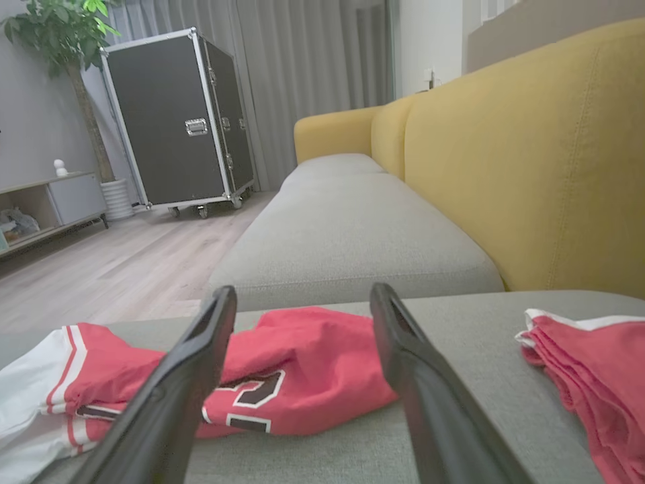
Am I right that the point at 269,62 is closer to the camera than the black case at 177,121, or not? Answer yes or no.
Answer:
No
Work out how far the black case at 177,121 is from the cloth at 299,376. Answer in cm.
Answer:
259.7 cm
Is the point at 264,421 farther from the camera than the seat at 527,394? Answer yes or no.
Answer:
No
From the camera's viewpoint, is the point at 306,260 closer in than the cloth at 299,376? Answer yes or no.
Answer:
No
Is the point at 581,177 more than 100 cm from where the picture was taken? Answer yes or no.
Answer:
No
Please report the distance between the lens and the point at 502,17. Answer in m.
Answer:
1.255 m
